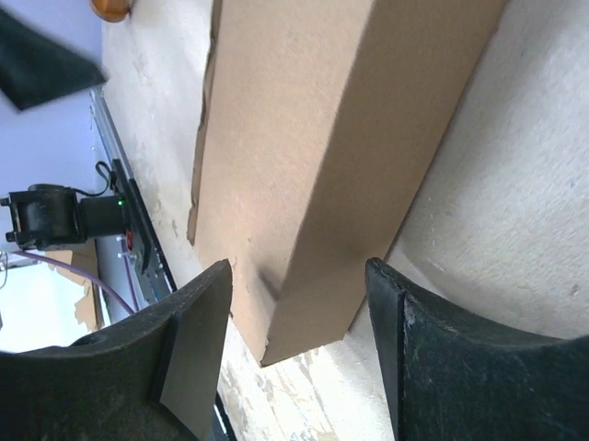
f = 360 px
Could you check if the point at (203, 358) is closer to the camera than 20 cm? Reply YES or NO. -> YES.
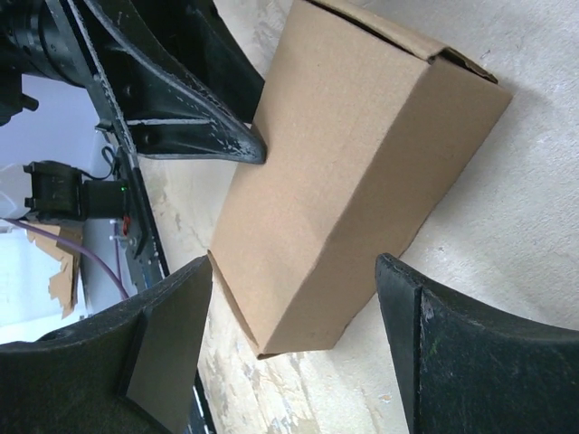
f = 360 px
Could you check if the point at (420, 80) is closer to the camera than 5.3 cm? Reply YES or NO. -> NO.
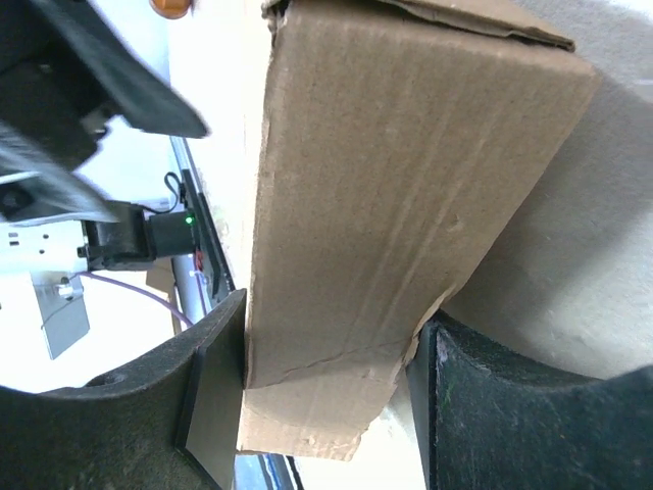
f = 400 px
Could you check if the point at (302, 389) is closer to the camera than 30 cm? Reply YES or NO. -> YES.
